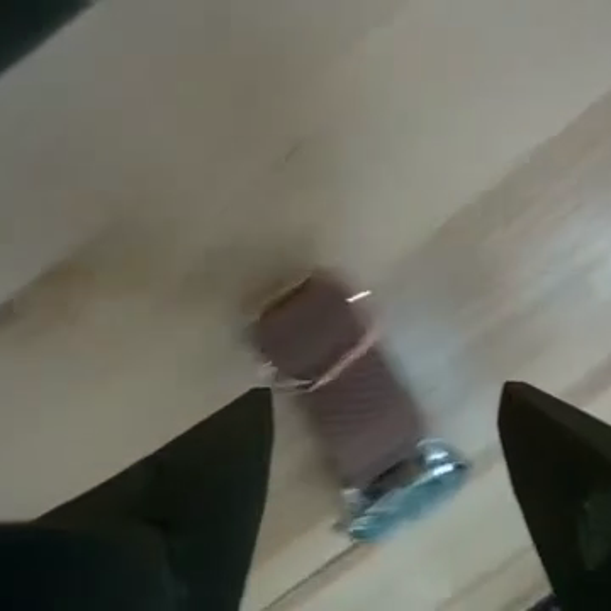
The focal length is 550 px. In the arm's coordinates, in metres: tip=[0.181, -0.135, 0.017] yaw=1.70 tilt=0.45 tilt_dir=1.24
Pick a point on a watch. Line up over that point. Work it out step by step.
Watch: pixel (343, 404)
Going straight down, the gripper lands at: (365, 369)
Gap right in the image: about -0.005 m
Gap up in the image: about -0.008 m
Image right, in the arm's axes = (cos(yaw), sin(yaw)) = (cos(1.70), sin(1.70)) = (-0.129, 0.992)
Image up, in the arm's axes = (-sin(yaw), cos(yaw)) = (-0.992, -0.129)
Move = gap right * image right + gap up * image up = -0.005 * (-0.129, 0.992) + (-0.008) * (-0.992, -0.129) = (0.009, -0.004) m
Target = tip + move = (0.181, -0.135) + (0.009, -0.004) = (0.190, -0.139) m
Length of the move = sqrt(0.009^2 + (-0.004)^2) = 0.010 m
Lined up to begin with (within 0.02 m)? 0.010 < 0.02, so yes
